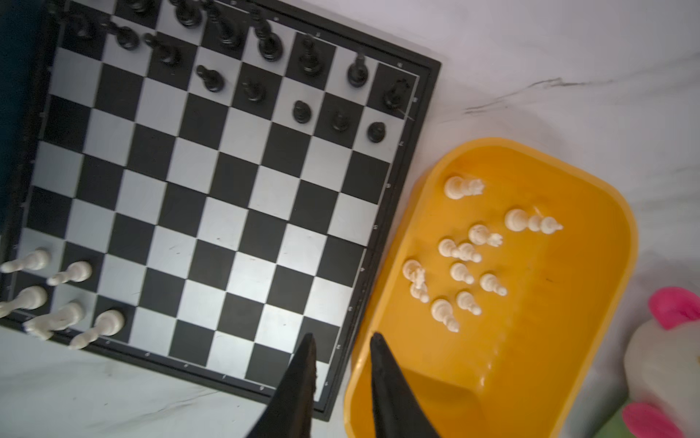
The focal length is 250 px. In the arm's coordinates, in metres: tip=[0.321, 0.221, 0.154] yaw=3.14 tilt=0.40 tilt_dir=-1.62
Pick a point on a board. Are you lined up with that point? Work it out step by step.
Board: at (222, 208)
Where the gripper would land: (336, 259)
Gap right in the picture: about -0.097 m
Gap up in the picture: about 0.042 m
Picture right, in the arm's axes = (cos(yaw), sin(yaw)) = (cos(3.14), sin(3.14)) = (-1.000, 0.002)
Picture up, in the arm's axes = (-sin(yaw), cos(yaw)) = (-0.002, -1.000)
Move = gap right * picture right + gap up * picture up = -0.097 * (-1.000, 0.002) + 0.042 * (-0.002, -1.000) = (0.097, -0.042) m
New position = tip + move = (0.321, 0.221) + (0.097, -0.042) = (0.418, 0.179) m
Length of the move = sqrt(0.097^2 + (-0.042)^2) = 0.106 m
Lined up (within 0.02 m)? 0.106 >= 0.02, so no
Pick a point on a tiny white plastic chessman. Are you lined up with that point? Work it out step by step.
Tiny white plastic chessman: at (110, 320)
Where the gripper would land: (336, 259)
Gap right in the picture: about -0.192 m
Gap up in the picture: about -0.046 m
Picture right, in the arm's axes = (cos(yaw), sin(yaw)) = (cos(3.14), sin(3.14)) = (-1.000, 0.002)
Picture up, in the arm's axes = (-sin(yaw), cos(yaw)) = (-0.002, -1.000)
Move = gap right * picture right + gap up * picture up = -0.192 * (-1.000, 0.002) + (-0.046) * (-0.002, -1.000) = (0.192, 0.046) m
New position = tip + move = (0.321, 0.221) + (0.192, 0.046) = (0.513, 0.267) m
Length of the move = sqrt(0.192^2 + 0.046^2) = 0.197 m
Lined up (within 0.02 m)? 0.197 >= 0.02, so no
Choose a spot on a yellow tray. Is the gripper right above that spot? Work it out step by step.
Yellow tray: at (494, 377)
Where the gripper would land: (336, 259)
Gap right in the picture: about 0.156 m
Gap up in the picture: about -0.116 m
Picture right, in the arm's axes = (cos(yaw), sin(yaw)) = (cos(3.14), sin(3.14)) = (-1.000, 0.002)
Picture up, in the arm's axes = (-sin(yaw), cos(yaw)) = (-0.002, -1.000)
Move = gap right * picture right + gap up * picture up = 0.156 * (-1.000, 0.002) + (-0.116) * (-0.002, -1.000) = (-0.156, 0.116) m
New position = tip + move = (0.321, 0.221) + (-0.156, 0.116) = (0.165, 0.337) m
Length of the move = sqrt((-0.156)^2 + 0.116^2) = 0.194 m
Lined up (within 0.02 m)? 0.194 >= 0.02, so no
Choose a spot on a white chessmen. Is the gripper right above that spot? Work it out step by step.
White chessmen: at (78, 271)
Where the gripper would land: (336, 259)
Gap right in the picture: about -0.215 m
Gap up in the picture: about -0.006 m
Picture right, in the arm's axes = (cos(yaw), sin(yaw)) = (cos(3.14), sin(3.14)) = (-1.000, 0.002)
Picture up, in the arm's axes = (-sin(yaw), cos(yaw)) = (-0.002, -1.000)
Move = gap right * picture right + gap up * picture up = -0.215 * (-1.000, 0.002) + (-0.006) * (-0.002, -1.000) = (0.215, 0.006) m
New position = tip + move = (0.321, 0.221) + (0.215, 0.006) = (0.536, 0.227) m
Length of the move = sqrt(0.215^2 + 0.006^2) = 0.215 m
Lined up (within 0.02 m)? 0.215 >= 0.02, so no
